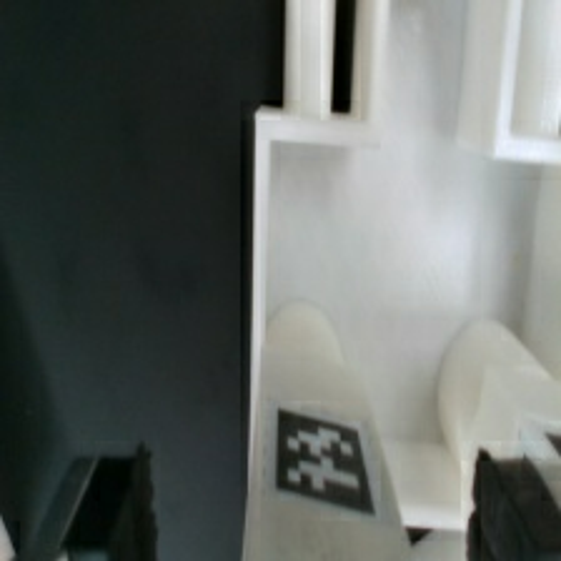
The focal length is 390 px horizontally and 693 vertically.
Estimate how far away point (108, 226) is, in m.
0.14
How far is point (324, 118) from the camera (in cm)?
11.5
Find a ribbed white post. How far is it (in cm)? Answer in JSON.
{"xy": [311, 23], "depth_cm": 11.8}
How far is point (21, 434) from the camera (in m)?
0.15
